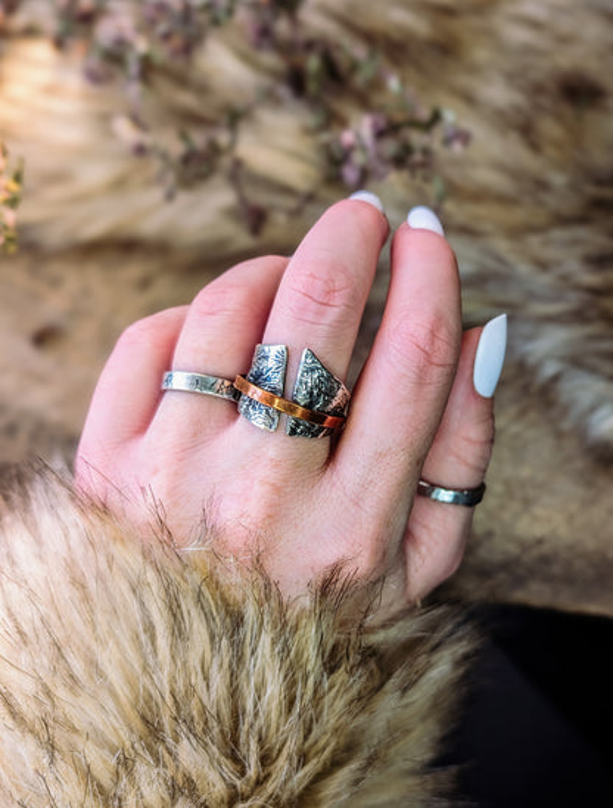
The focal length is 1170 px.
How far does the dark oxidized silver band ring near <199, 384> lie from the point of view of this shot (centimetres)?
28 cm
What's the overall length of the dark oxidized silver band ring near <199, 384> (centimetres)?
2 cm
